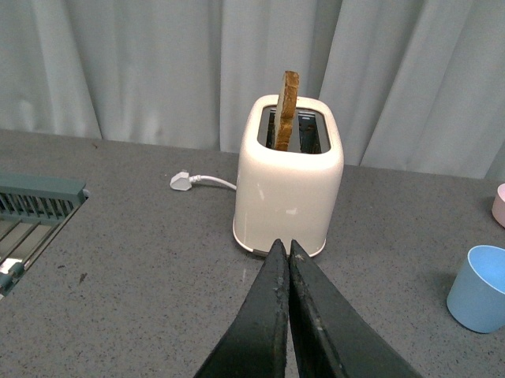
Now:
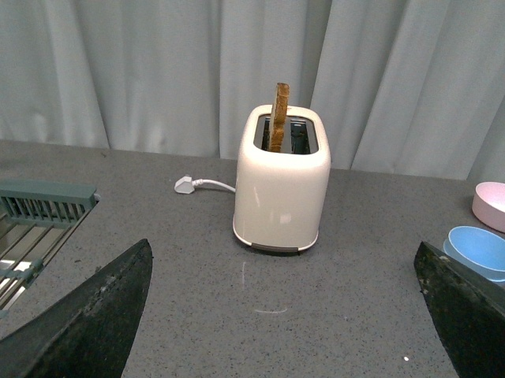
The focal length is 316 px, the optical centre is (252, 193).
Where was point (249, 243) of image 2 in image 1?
[251, 249]
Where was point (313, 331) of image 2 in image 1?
hidden
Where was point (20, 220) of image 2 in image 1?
[5, 215]
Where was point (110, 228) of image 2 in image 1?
[99, 229]
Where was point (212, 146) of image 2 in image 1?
[212, 138]
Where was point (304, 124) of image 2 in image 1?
[313, 118]
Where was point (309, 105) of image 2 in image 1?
[318, 97]
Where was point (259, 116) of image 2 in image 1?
[264, 107]
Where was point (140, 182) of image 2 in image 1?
[134, 177]
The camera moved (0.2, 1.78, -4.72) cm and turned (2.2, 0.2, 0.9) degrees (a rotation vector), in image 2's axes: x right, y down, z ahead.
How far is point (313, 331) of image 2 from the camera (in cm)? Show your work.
Same point in image 1: hidden, so can't triangulate
Depth by eye ≈ 38.5 cm
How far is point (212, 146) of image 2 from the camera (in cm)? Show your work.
Same point in image 1: (212, 138)
Lens distortion: small
Without the rotation = (212, 138) rotated by (-2.2, -0.2, -0.9) degrees = (210, 151)
Shift in y = 151 − 146 = 5 px, too small to triangulate
Depth by eye ≈ 74.2 cm
